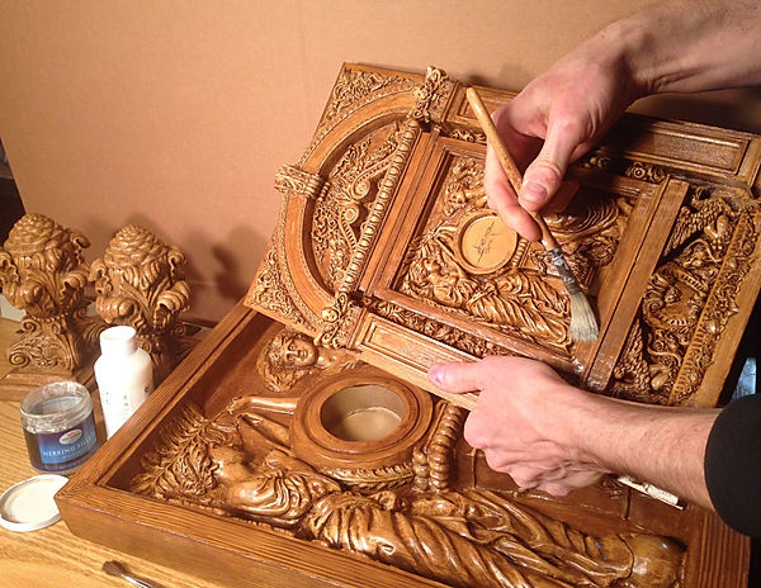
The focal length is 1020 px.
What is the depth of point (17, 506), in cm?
91.9
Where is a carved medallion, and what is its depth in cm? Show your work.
Position in the image: (485, 243)
Opposite edges: (468, 270), (499, 217)
Size in pixels = √((499 − 468)² + (270 − 217)²) = 61 px
Physical size ≈ 5.4 cm
Depth = focal length × physical size / size in pixels = 1020 × 5.4 / 61 = 90.3 cm
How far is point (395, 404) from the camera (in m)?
0.939
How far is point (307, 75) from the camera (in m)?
1.048
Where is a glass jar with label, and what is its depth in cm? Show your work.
Position in the image: (58, 427)
Opposite edges: (57, 382), (60, 473)
Size in pixels = √((60 − 57)² + (473 − 382)²) = 91 px
Physical size ≈ 8.4 cm
Depth = focal length × physical size / size in pixels = 1020 × 8.4 / 91 = 94.2 cm
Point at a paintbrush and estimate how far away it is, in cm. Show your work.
Position in the image: (549, 242)
Opposite edges: (468, 88), (595, 338)
Size in pixels = √((595 − 468)² + (338 − 88)²) = 280 px
Physical size ≈ 22.8 cm
Depth = focal length × physical size / size in pixels = 1020 × 22.8 / 280 = 83.1 cm
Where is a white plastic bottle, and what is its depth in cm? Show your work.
Position in the image: (122, 375)
Opposite edges: (109, 437), (123, 326)
Size in pixels = √((123 − 109)² + (437 − 326)²) = 112 px
Physical size ≈ 10.3 cm
Depth = focal length × physical size / size in pixels = 1020 × 10.3 / 112 = 93.8 cm
